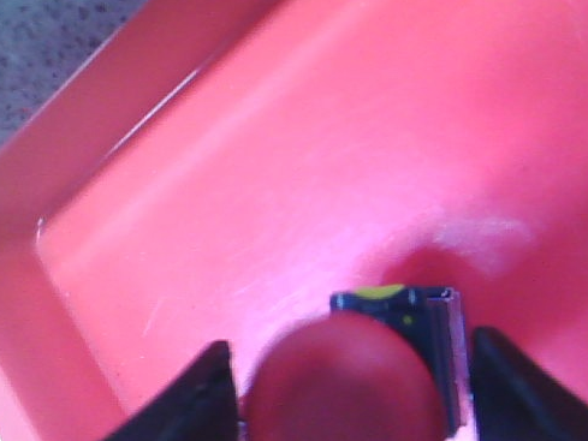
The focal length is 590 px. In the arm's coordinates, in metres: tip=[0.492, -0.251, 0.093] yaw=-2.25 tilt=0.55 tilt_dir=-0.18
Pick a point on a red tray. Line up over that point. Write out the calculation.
Red tray: at (492, 121)
Where the gripper would land: (361, 381)
Gap right in the picture ≈ 0.024 m
Gap up in the picture ≈ 0.066 m
Picture right, in the arm's axes = (cos(yaw), sin(yaw)) = (cos(-2.25), sin(-2.25)) = (-0.628, -0.778)
Picture up, in the arm's axes = (-sin(yaw), cos(yaw)) = (0.778, -0.628)
Move = gap right × picture right + gap up × picture up = 0.024 × (-0.628, -0.778) + 0.066 × (0.778, -0.628) = (0.036, -0.060) m
New position = tip + move = (0.492, -0.251) + (0.036, -0.060) = (0.528, -0.311) m
Length of the move = √(0.036² + (-0.060)²) = 0.070 m
Lined up to begin with (within 0.02 m)? 0.070 ≥ 0.02, so no
